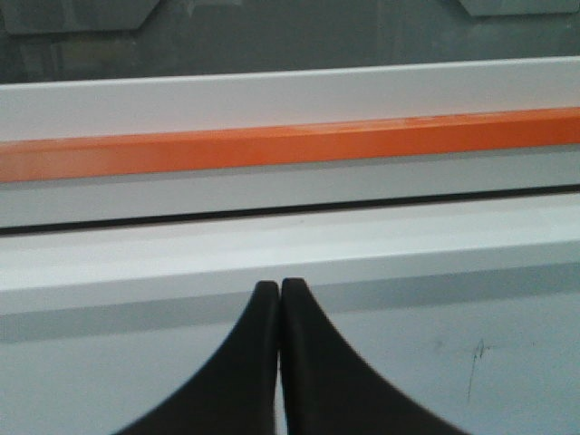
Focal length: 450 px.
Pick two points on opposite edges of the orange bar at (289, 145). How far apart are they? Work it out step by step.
True size: about 2.7 cm
Endpoints: (288, 126), (291, 162)
Size in the image = sqrt((291 - 288)^2 + (162 - 126)^2) = 36 px
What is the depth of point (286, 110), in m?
0.322
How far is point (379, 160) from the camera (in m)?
0.336
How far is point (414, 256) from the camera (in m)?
0.307
